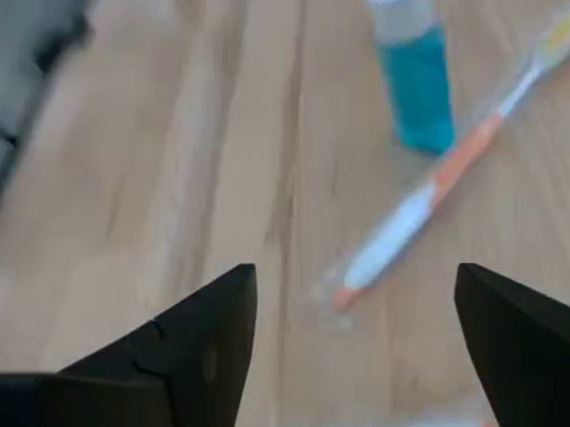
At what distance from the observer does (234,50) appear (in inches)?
12.58

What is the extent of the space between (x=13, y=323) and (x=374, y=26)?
24.9 centimetres

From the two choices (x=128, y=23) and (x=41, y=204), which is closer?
(x=41, y=204)

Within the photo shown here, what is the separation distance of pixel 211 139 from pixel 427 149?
13.2 cm

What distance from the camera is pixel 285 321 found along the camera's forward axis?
0.669 feet

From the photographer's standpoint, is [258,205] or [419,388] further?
[258,205]

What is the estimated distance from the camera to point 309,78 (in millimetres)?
276

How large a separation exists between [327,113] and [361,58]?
0.140 feet

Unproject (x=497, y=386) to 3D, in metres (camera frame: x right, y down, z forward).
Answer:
(0.041, 0.033, 0.086)

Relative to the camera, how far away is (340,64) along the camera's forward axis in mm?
272

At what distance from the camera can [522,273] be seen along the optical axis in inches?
6.85

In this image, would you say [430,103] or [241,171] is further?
[241,171]

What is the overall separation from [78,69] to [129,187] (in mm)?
161

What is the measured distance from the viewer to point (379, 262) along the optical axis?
7.73 inches

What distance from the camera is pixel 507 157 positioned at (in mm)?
200

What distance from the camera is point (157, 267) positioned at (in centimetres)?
24.7

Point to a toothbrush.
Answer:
(451,180)

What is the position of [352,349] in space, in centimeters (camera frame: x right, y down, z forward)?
(2.8, 5.5, 18.6)
